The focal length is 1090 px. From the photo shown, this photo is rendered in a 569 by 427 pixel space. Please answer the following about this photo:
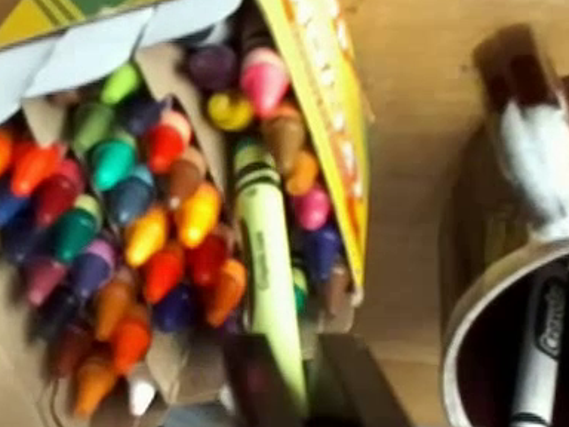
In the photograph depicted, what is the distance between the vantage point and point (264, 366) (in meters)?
0.153

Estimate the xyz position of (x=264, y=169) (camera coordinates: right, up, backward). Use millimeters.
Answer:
(-4, 8, -211)

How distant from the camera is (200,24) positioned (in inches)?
7.88

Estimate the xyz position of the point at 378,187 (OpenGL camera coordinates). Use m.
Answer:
(0.025, 0.007, -0.318)

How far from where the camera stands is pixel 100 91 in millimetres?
190

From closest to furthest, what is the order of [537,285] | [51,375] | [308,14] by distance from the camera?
[51,375]
[308,14]
[537,285]

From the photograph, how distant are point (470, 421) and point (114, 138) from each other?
0.112m

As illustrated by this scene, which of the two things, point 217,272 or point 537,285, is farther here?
point 537,285

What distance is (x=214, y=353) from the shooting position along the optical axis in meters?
0.221

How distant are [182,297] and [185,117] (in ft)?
0.117

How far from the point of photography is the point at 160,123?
0.663 ft

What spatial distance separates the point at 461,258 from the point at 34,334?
0.320 feet

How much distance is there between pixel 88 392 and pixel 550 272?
0.133 meters

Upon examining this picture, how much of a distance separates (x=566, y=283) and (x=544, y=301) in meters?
0.021

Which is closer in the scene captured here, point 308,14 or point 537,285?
point 308,14

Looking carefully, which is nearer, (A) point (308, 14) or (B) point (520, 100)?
(B) point (520, 100)

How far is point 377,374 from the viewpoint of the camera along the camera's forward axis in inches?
6.08

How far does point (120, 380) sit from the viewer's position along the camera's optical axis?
0.716 feet

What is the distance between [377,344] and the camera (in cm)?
34.7

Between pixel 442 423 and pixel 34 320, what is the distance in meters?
0.188

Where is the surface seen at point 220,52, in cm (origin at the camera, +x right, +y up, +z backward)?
(-1.3, 3.0, -20.6)

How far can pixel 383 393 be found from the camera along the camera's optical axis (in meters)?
0.148

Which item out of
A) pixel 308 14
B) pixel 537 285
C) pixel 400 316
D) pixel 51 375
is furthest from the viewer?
pixel 400 316
